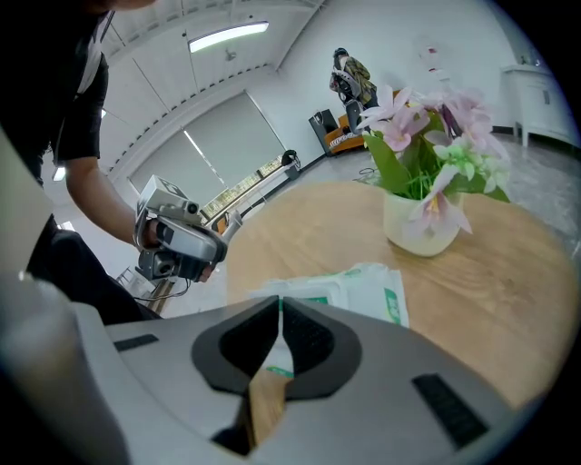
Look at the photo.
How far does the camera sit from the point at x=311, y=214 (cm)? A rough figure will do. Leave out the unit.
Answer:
38
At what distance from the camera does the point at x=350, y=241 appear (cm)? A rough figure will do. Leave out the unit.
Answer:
22
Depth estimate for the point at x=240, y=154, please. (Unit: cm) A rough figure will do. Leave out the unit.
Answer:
290
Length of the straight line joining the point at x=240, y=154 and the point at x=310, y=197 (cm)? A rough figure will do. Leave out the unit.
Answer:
312
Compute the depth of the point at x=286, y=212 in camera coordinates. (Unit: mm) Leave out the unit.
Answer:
517
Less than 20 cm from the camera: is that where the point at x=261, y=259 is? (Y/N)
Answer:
N
